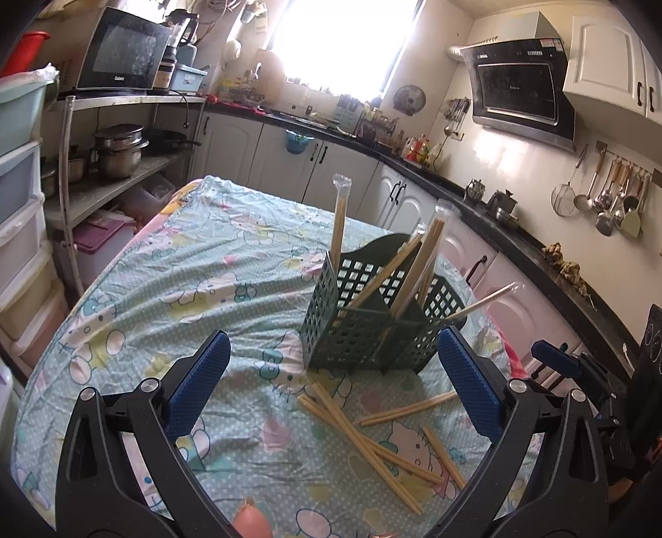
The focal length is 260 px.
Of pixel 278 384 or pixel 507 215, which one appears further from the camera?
pixel 507 215

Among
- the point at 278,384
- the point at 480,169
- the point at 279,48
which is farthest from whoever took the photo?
the point at 279,48

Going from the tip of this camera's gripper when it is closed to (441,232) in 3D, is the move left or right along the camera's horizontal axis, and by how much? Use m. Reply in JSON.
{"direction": "right", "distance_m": 0.089}

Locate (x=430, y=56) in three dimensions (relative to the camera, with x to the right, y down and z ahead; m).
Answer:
(0.924, -1.915, 1.629)

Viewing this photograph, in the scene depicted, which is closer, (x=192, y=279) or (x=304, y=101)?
(x=192, y=279)

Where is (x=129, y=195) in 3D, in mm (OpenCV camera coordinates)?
(-978, -334, 923)

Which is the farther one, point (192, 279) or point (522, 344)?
point (522, 344)

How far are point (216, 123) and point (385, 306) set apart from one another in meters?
1.644

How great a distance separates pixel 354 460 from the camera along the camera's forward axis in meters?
0.193

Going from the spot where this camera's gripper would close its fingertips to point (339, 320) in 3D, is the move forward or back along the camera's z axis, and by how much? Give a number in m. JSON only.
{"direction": "forward", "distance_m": 0.103}

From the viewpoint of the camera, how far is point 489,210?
1109 millimetres

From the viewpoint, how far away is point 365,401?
0.260 m

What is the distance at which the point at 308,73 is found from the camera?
172.8 centimetres

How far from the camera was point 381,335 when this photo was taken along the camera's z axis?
26.1cm

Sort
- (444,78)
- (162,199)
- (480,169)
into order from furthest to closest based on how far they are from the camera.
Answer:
(444,78) > (480,169) > (162,199)

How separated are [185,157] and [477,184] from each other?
175.7 cm

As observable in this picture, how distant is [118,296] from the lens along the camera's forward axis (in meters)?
0.234

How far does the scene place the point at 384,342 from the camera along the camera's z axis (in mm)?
270

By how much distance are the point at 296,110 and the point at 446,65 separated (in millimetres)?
1513

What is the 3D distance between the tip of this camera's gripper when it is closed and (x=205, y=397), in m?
0.072

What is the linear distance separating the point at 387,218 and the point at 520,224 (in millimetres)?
772

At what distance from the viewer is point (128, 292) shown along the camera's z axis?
24.7 cm

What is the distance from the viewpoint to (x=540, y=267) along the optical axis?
0.503 meters

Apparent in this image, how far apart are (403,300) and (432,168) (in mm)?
1876

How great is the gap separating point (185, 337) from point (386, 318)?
0.720ft

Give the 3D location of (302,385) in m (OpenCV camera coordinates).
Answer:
(-0.031, 0.131, 0.253)

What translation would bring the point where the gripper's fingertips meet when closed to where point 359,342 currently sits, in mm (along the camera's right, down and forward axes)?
(30, 48, 129)
